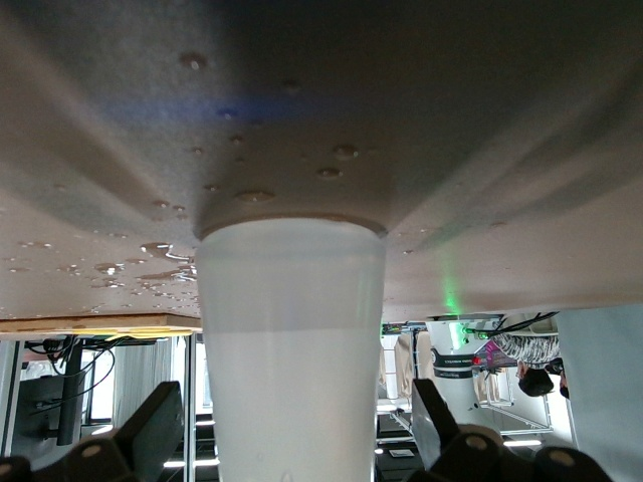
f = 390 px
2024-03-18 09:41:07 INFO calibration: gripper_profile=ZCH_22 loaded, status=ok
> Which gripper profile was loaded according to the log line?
ZCH_22
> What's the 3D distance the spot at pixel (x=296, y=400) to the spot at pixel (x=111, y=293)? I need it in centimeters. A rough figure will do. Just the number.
23
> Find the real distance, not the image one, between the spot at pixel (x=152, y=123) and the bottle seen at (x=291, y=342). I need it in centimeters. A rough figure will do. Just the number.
7
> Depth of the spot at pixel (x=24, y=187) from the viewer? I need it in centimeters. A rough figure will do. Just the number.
9
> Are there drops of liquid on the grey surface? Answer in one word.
Yes
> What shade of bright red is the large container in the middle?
It's not red; it's translucent white.
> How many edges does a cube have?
Twelve edges
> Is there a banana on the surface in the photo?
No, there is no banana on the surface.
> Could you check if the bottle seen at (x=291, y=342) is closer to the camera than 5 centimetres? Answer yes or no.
No
